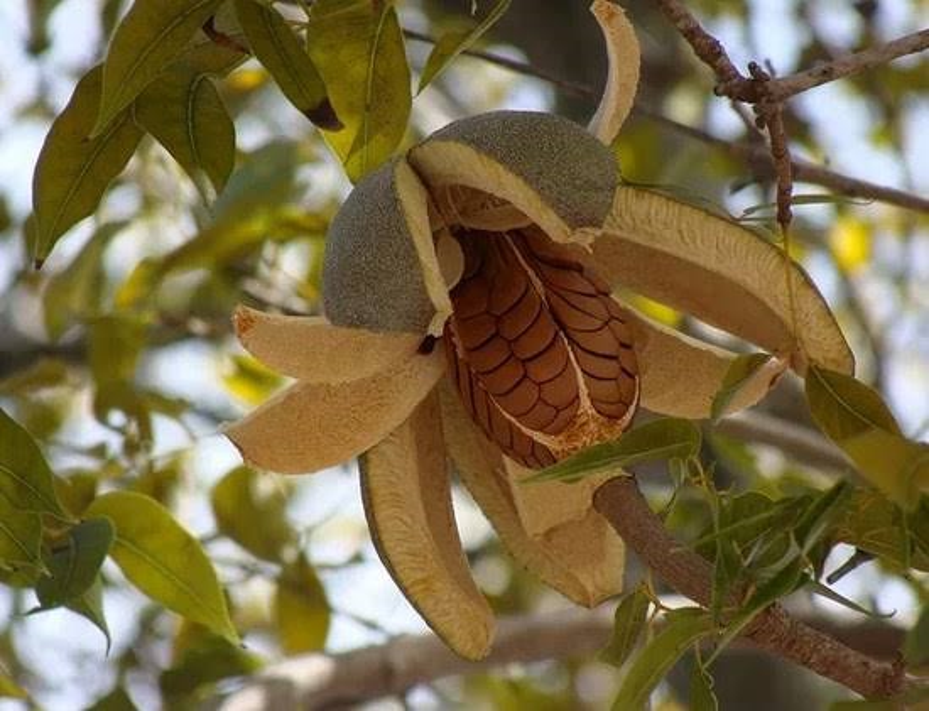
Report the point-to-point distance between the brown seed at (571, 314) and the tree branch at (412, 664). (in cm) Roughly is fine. 53
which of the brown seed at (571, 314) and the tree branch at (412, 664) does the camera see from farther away tree branch
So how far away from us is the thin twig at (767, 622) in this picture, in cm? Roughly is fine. 108
